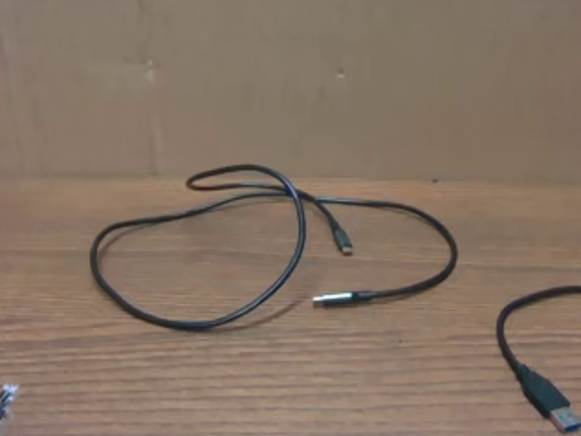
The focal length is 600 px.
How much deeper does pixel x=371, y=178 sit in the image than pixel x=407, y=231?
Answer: 4.1 inches
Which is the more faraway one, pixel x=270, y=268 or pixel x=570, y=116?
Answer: Pixel x=570, y=116
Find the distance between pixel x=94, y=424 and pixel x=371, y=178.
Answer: 15.3 inches
